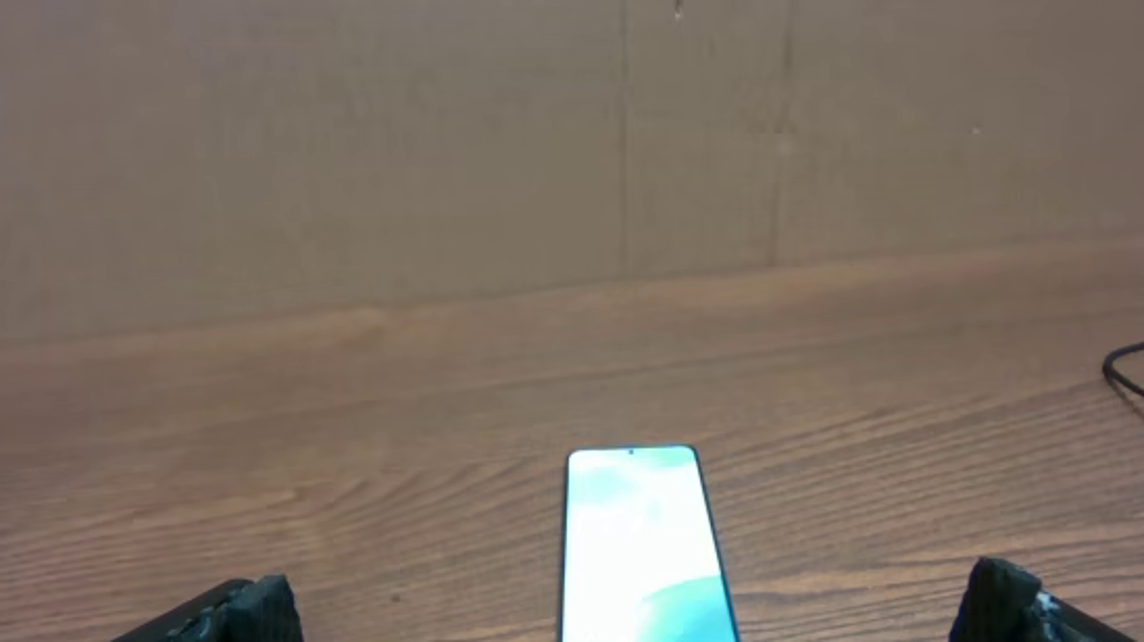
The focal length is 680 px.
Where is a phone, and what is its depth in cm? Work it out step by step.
Pixel: (649, 632)
Opposite edges: (563, 578), (722, 572)
Size in the image = √((722 - 563)² + (578 - 572)²) = 159 px
True size ≈ 7.3 cm
Distance from the camera = focal length · true size / size in the image = 680 · 7.3 / 159 = 31.2 cm
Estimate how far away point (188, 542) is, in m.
0.352
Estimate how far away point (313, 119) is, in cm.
53.2
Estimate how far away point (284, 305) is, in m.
0.594
